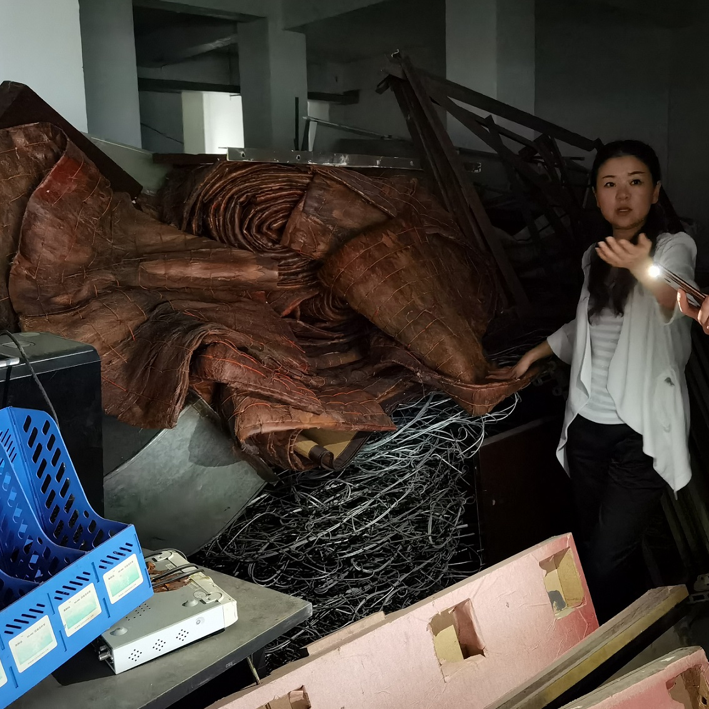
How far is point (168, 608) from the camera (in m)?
1.360
